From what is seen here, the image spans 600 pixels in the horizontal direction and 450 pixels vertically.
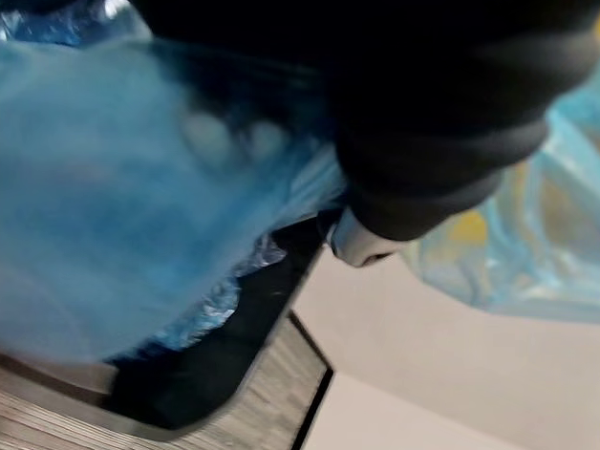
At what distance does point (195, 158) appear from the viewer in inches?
3.27

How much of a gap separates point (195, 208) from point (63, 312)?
0.200 feet

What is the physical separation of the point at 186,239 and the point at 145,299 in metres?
0.028

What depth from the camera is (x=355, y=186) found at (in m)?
0.069

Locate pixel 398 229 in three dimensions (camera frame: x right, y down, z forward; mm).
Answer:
(25, 1, 73)

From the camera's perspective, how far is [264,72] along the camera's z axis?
0.070 metres

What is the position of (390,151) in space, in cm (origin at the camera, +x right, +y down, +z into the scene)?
(1.8, -1.5, 5.7)

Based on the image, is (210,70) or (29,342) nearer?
(210,70)

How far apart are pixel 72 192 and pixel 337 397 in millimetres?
1205

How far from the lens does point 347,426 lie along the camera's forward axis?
0.997 m

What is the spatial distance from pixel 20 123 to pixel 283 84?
6.4cm

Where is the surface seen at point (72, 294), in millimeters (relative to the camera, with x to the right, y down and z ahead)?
(-73, 22, 95)

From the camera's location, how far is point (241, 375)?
24.0cm

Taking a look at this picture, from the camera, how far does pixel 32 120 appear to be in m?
0.072

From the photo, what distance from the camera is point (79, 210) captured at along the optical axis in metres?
0.086

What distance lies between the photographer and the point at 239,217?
0.278 ft

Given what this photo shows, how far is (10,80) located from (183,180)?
44 millimetres

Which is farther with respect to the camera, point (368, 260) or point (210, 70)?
point (368, 260)

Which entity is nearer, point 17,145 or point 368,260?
point 17,145

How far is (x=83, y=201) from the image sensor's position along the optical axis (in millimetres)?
85
